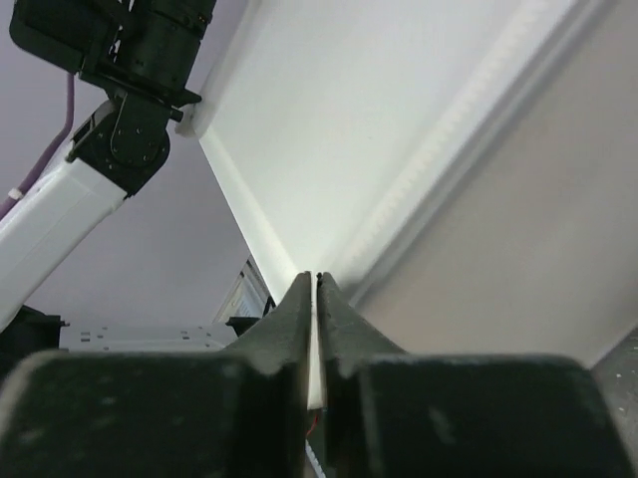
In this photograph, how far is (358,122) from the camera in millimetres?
179

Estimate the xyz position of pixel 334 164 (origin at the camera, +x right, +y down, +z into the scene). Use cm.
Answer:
(0.7, -3.5, 18.3)

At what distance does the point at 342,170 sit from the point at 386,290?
0.193 feet

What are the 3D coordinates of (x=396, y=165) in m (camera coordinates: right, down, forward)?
(0.031, -0.029, 0.153)

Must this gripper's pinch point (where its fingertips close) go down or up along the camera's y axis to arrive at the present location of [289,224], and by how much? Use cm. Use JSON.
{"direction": "up", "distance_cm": 2.5}

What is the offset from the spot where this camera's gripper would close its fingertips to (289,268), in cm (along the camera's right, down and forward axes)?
(-1.2, -0.3, 3.6)

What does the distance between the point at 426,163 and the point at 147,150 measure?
0.848ft

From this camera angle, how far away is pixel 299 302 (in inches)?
4.31

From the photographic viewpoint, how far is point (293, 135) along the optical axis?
0.217m

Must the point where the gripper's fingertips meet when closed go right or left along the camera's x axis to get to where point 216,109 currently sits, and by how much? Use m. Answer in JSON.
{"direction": "left", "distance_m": 0.082}

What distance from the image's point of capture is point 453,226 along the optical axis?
14.9 cm

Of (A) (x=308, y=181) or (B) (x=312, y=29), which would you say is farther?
(B) (x=312, y=29)

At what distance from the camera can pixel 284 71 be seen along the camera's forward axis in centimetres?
24.8

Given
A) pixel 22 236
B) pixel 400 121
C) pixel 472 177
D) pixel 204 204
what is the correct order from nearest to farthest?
pixel 472 177, pixel 400 121, pixel 22 236, pixel 204 204

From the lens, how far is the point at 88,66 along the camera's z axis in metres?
0.282

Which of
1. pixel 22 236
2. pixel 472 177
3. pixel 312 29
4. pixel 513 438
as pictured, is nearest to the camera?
pixel 513 438

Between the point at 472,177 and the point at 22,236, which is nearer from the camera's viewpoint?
the point at 472,177

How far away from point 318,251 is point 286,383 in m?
0.128

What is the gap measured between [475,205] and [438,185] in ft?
0.071

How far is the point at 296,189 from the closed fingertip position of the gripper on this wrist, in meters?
0.067

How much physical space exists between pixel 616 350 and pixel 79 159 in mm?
454

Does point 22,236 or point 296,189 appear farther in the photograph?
point 22,236

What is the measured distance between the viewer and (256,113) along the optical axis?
0.858ft

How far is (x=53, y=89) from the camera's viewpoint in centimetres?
54.9

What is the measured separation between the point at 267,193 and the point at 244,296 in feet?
2.010

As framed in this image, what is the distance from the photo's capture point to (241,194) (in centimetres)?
24.4

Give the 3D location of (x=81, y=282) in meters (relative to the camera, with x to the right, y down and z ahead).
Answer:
(-0.430, 0.076, 0.699)
